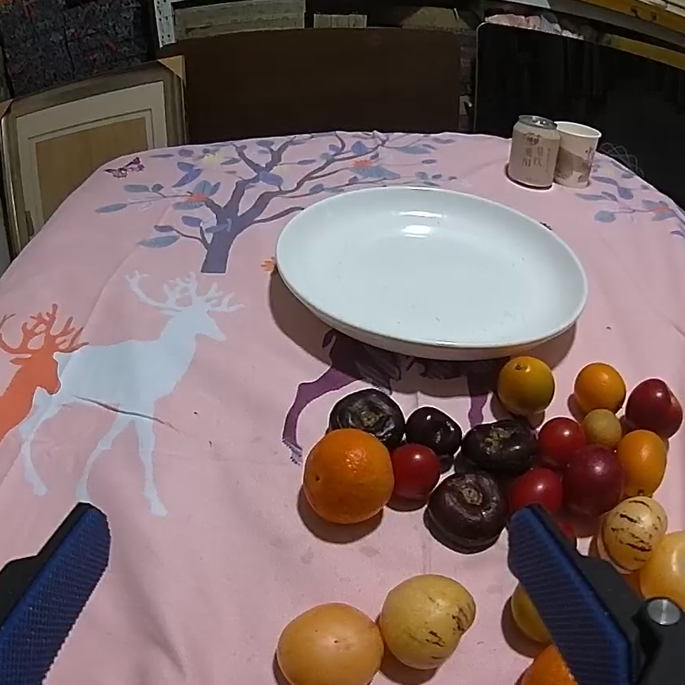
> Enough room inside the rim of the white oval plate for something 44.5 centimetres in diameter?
No.
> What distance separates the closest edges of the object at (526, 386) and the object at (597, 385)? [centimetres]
2.2 centimetres.
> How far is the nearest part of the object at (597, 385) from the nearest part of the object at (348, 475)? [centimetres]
14.7 centimetres.
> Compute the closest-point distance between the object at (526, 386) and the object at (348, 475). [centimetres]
10.0 centimetres.
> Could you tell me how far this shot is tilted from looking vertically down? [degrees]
50 deg.
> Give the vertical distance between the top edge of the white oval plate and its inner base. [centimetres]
3.1 centimetres.
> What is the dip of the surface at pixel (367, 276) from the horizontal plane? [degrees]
1 deg.
